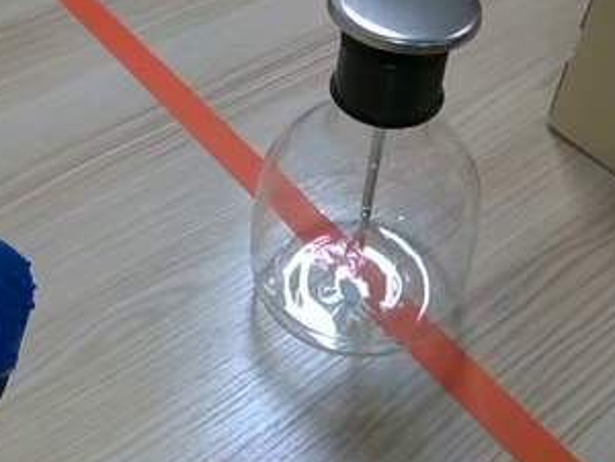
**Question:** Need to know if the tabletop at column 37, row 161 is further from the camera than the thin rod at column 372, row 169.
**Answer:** yes

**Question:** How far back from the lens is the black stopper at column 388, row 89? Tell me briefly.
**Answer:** The depth is 266 mm.

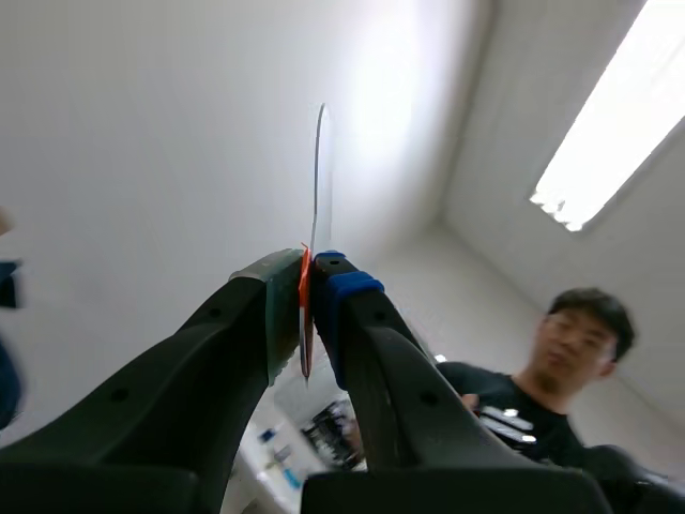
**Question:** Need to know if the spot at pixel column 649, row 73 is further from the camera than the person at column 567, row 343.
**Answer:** yes

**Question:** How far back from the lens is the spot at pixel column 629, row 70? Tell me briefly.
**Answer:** The depth is 1292 mm.

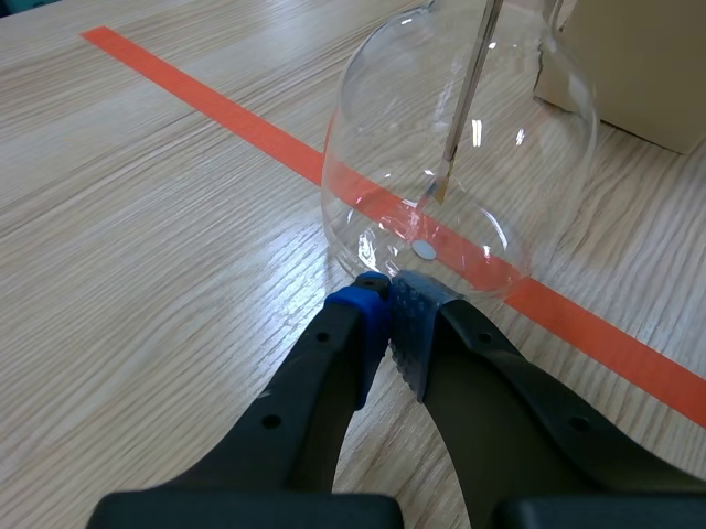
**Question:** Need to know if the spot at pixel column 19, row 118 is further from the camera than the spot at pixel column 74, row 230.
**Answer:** yes

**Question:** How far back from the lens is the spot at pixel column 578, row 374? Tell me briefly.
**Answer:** The depth is 163 mm.

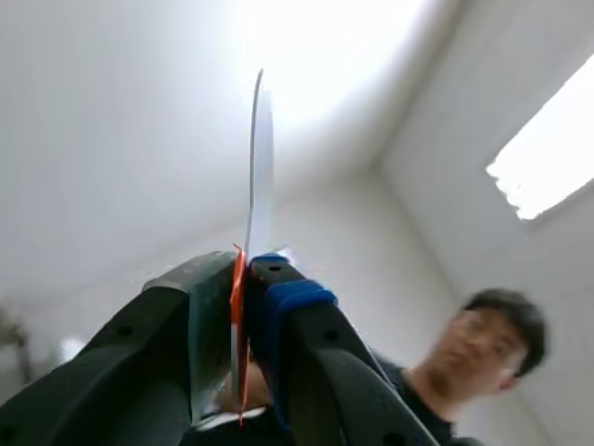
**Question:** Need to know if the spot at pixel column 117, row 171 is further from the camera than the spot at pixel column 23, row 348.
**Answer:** no

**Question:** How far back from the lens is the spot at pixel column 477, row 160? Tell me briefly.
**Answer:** The depth is 2128 mm.

